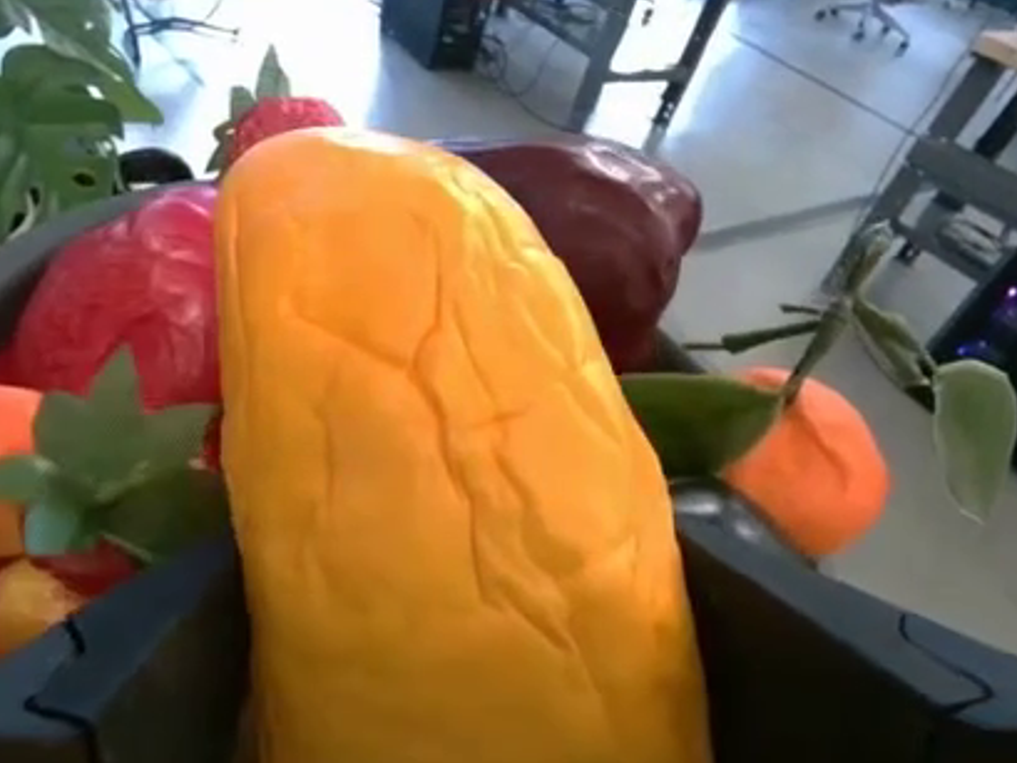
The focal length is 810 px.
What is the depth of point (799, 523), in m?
0.159
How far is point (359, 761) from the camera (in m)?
0.086
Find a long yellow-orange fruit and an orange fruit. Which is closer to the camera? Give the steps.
Long yellow-orange fruit: pixel (478, 669), depth ≈ 8.2 cm
Orange fruit: pixel (814, 473), depth ≈ 16.1 cm
Depths: 8.2 < 16.1
Closer: long yellow-orange fruit
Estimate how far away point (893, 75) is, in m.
4.711
